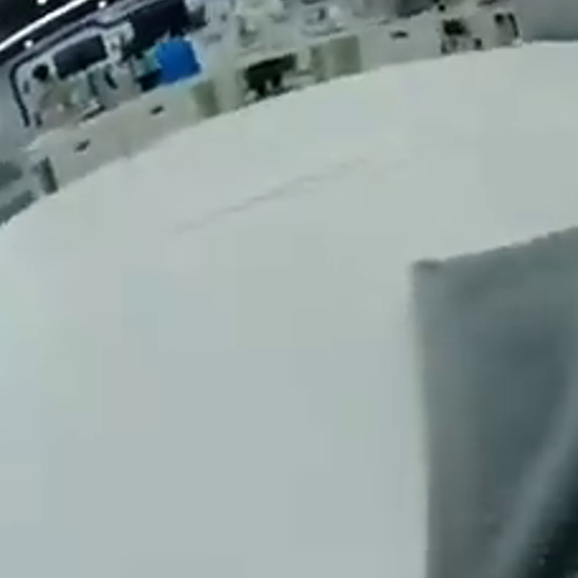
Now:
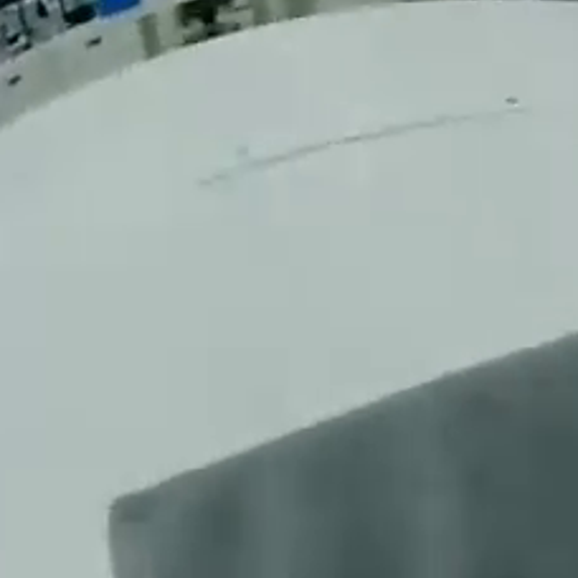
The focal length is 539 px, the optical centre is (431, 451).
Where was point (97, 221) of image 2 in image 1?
[112, 259]
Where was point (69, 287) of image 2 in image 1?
[84, 302]
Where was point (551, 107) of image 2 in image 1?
[468, 135]
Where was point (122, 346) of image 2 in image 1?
[104, 332]
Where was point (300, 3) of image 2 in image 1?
[350, 65]
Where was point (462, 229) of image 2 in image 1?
[335, 235]
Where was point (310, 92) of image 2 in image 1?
[286, 150]
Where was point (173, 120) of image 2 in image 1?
[184, 181]
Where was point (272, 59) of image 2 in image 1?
[274, 124]
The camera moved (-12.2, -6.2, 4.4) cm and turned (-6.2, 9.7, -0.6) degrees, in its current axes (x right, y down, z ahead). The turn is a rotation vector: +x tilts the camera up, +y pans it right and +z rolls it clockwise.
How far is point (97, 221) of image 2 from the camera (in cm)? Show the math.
In image 1: (112, 259)
Lens distortion: too large to triangulate
Depth ≈ 26.8 cm
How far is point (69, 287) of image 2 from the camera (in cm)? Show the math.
In image 1: (84, 302)
Lens distortion: too large to triangulate
Depth ≈ 22.9 cm
